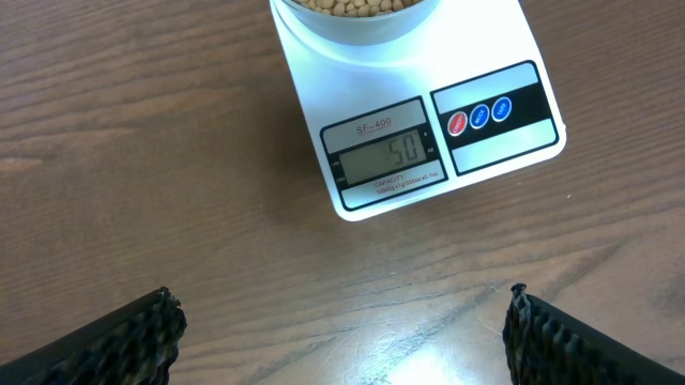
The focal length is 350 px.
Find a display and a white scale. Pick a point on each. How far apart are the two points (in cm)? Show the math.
Display: pixel (391, 154), depth ≈ 21.7 cm
White scale: pixel (431, 108), depth ≈ 21.6 cm
Gap across the image ≈ 3.8 cm
Depth gap = 21.7 − 21.6 = 0.1 cm
Total distance = √(gap across the image² + depth gap²) = √(3.8² + 0.1²) = 3.8 cm
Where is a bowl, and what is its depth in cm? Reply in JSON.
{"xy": [355, 31], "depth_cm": 18.2}
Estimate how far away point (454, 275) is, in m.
0.224
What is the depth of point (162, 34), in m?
0.257
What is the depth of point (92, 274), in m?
0.240
